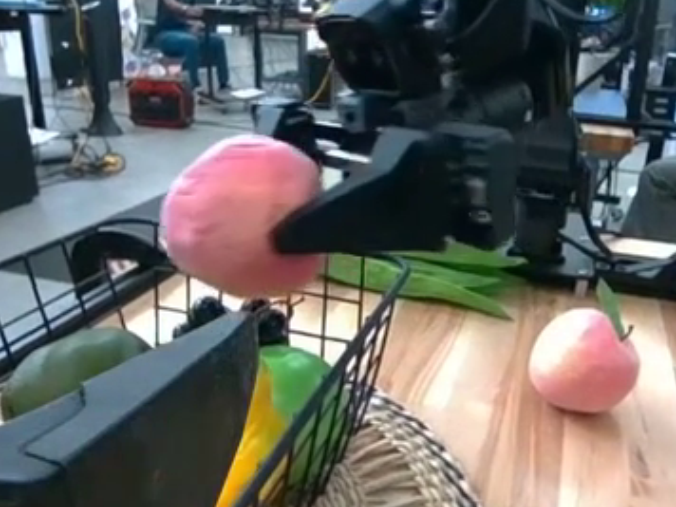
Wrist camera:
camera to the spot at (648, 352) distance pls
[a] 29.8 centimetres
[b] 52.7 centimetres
[b] 52.7 centimetres
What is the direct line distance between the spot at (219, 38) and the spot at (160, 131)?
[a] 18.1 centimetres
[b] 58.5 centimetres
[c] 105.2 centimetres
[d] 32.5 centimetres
[c] 105.2 centimetres
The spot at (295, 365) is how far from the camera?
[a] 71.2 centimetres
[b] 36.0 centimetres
[b] 36.0 centimetres
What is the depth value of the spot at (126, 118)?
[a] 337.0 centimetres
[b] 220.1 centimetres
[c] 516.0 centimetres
[c] 516.0 centimetres
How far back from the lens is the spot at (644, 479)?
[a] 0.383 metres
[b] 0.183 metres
[a] 0.383 metres
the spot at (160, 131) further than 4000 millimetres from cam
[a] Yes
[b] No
[a] Yes
